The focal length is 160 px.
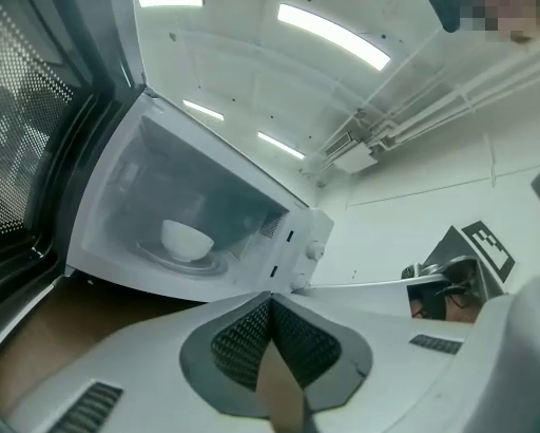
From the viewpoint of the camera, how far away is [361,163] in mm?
2724

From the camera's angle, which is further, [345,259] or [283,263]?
[345,259]

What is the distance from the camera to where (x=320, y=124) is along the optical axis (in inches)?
117.58

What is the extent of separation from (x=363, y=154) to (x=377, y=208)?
1.00 m

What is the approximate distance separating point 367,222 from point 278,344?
2.83 metres

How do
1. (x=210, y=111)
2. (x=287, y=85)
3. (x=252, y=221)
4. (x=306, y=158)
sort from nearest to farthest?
1. (x=252, y=221)
2. (x=287, y=85)
3. (x=210, y=111)
4. (x=306, y=158)

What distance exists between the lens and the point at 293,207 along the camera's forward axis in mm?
307

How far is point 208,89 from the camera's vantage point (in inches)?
123.40

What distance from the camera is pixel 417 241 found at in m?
1.42

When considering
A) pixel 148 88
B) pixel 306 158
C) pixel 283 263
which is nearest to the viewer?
pixel 148 88

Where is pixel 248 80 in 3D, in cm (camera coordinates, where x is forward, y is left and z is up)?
(260.2, 45.1, 273.2)

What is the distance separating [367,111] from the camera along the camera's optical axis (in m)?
2.11

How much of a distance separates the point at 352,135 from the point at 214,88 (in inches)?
129.42

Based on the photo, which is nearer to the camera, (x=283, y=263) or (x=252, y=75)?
(x=283, y=263)

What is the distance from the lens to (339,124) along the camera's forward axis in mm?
2746

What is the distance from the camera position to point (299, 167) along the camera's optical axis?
4575mm

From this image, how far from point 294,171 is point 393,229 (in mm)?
3325

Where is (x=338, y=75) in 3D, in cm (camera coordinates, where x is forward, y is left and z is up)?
(181.6, -102.8, 214.7)

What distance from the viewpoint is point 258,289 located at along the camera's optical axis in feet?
0.97

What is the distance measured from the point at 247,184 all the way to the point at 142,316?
0.768 ft

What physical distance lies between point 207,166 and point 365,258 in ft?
8.28

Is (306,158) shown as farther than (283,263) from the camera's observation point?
Yes

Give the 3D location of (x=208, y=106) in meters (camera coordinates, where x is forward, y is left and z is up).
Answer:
(3.651, 1.694, 2.991)
